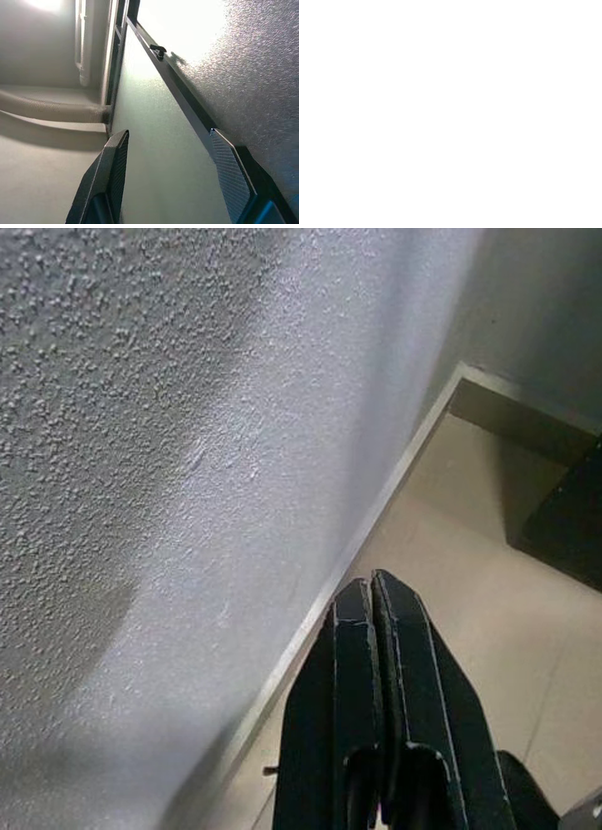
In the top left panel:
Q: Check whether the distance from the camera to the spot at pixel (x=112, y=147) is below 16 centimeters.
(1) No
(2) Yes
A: (2) Yes
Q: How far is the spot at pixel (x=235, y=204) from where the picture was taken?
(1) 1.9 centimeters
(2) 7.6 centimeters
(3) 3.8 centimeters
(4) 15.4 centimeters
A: (2) 7.6 centimeters
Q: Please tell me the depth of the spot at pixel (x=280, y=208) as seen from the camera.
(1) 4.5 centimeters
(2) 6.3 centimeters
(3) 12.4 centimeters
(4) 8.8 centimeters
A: (2) 6.3 centimeters
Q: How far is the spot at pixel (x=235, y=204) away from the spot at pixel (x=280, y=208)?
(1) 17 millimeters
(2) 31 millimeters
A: (1) 17 millimeters
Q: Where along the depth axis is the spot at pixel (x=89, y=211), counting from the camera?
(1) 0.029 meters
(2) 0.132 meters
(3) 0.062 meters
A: (3) 0.062 meters
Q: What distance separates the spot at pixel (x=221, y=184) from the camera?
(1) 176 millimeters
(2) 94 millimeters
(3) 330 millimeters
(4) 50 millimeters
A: (2) 94 millimeters
